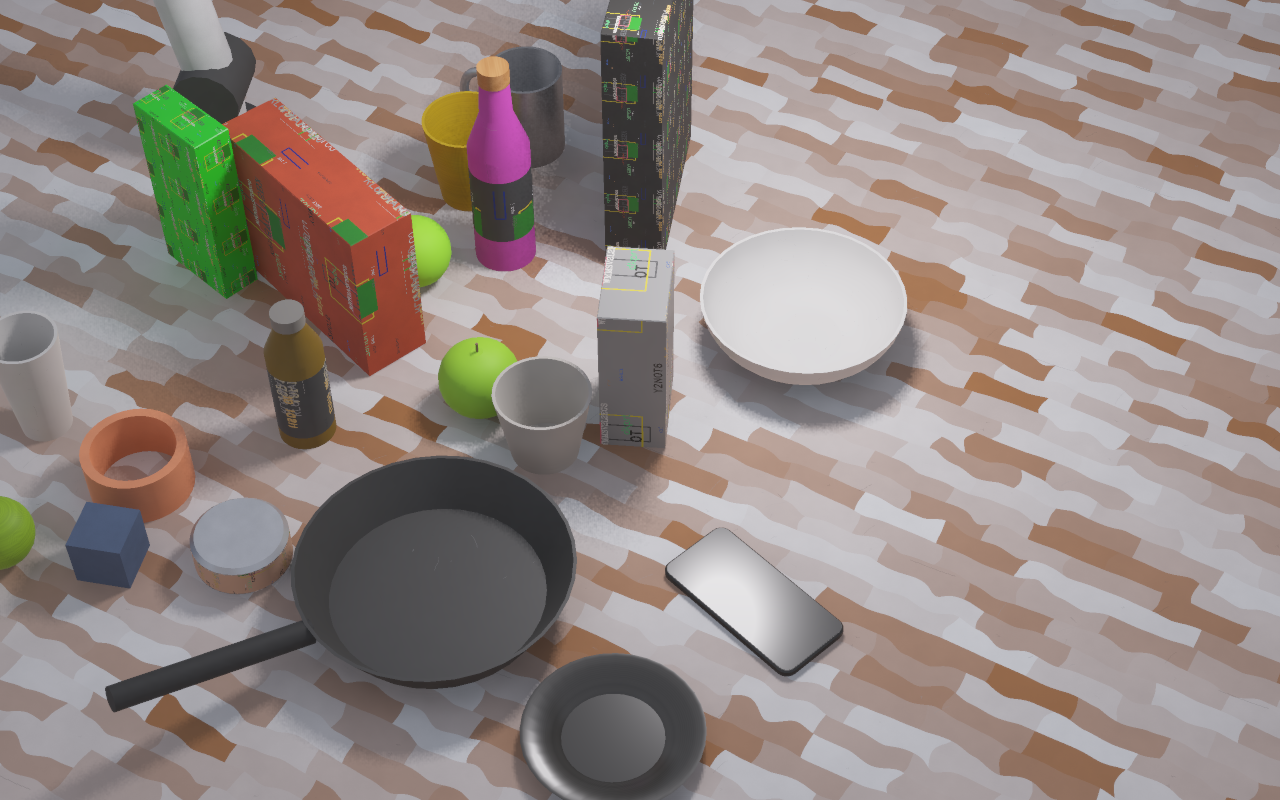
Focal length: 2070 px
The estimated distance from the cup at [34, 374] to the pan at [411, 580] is 0.4 m.
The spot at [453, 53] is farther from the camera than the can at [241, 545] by 0.5 m.
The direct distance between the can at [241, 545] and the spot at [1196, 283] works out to 1.0 m.
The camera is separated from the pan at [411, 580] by 1.8 m.
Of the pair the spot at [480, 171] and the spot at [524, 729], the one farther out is the spot at [480, 171].
